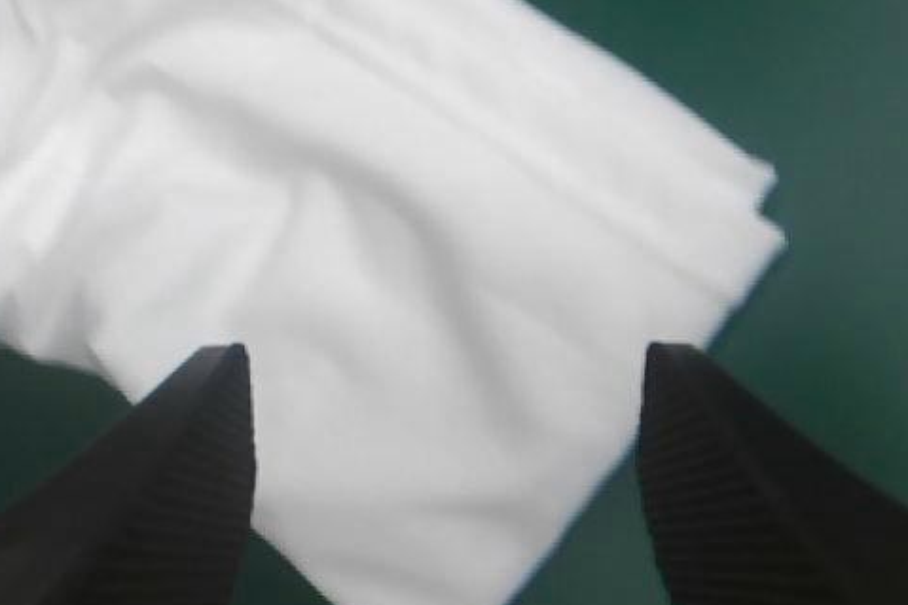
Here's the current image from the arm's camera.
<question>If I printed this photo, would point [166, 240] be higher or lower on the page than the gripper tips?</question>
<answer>higher</answer>
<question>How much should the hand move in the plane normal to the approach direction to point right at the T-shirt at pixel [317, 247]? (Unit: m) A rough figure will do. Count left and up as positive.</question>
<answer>0.03, -0.05</answer>
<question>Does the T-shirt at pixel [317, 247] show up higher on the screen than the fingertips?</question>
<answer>yes</answer>
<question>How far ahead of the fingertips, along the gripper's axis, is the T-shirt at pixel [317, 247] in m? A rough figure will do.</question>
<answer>0.14</answer>
